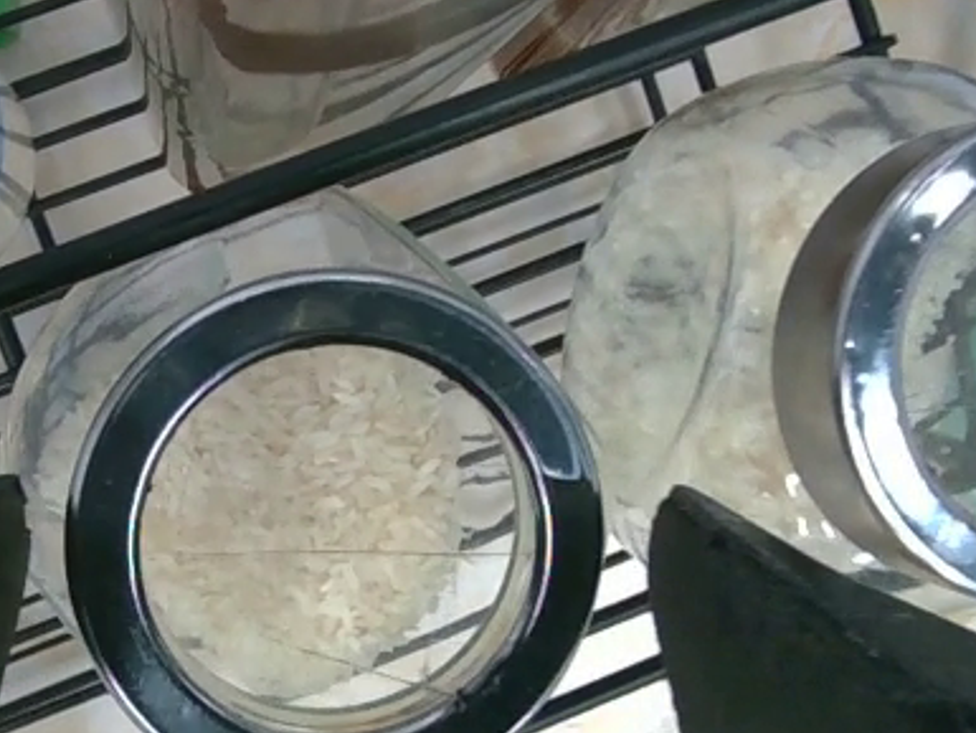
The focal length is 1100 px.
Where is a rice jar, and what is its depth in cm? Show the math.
Location: (297, 455)
Edge pixels: (94, 659), (523, 343)
Span in pixels = √((523 − 94)² + (659 − 343)²) = 533 px
Real span ≈ 6.4 cm
Depth = focal length × real span / span in pixels = 1100 × 6.4 / 533 = 13.2 cm
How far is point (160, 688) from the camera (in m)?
0.131
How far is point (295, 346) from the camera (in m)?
0.132
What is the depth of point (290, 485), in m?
0.140
